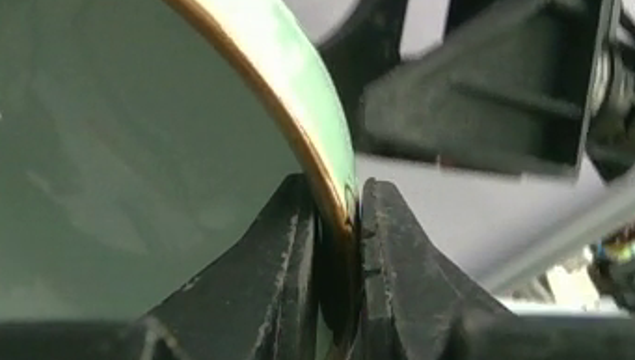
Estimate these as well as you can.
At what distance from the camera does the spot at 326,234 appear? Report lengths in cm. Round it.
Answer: 11 cm.
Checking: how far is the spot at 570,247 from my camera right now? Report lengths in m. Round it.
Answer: 0.78 m.
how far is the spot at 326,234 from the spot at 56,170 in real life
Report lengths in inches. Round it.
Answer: 4 in.
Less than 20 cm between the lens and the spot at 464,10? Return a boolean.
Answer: False
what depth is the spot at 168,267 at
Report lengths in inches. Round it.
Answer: 8 in.
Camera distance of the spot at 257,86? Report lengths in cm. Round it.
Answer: 12 cm.
